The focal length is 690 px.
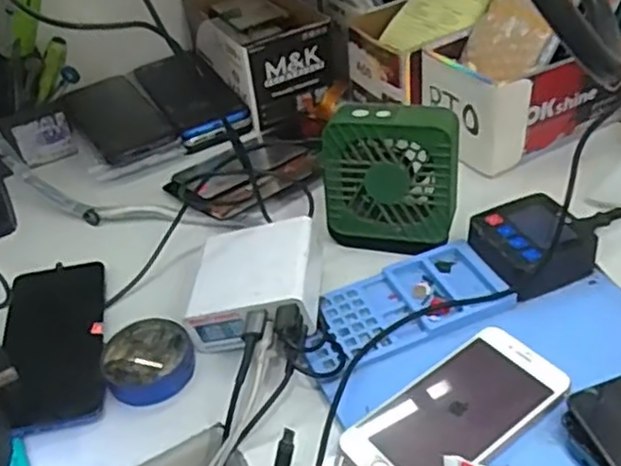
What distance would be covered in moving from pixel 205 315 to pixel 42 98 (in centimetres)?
35.5

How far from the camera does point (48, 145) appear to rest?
704 millimetres

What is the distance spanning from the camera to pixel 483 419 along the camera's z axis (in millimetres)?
413

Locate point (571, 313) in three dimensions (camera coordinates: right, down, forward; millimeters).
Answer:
(178, 55, 478)

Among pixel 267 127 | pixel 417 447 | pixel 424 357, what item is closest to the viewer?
pixel 417 447

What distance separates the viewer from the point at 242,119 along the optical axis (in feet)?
2.339

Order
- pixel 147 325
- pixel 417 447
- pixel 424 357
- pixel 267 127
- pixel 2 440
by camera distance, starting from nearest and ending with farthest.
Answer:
1. pixel 2 440
2. pixel 417 447
3. pixel 424 357
4. pixel 147 325
5. pixel 267 127

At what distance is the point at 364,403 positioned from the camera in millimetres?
430

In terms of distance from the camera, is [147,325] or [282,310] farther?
[147,325]

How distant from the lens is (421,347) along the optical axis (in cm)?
46.1

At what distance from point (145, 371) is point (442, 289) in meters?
0.217

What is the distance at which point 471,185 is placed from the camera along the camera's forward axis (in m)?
0.631

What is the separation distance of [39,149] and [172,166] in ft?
0.451

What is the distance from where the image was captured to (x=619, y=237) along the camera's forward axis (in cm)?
53.2

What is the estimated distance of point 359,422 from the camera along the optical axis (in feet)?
1.377

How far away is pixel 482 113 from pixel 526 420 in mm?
283

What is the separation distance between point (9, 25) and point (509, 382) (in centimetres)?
57.0

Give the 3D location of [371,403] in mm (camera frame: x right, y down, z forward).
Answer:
(38, 105, 430)

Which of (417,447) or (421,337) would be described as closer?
(417,447)

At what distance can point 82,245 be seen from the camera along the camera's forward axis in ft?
2.340

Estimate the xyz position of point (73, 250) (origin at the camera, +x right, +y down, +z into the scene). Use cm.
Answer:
(-24.7, 1.8, 71.6)

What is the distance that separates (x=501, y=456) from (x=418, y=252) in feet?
0.575
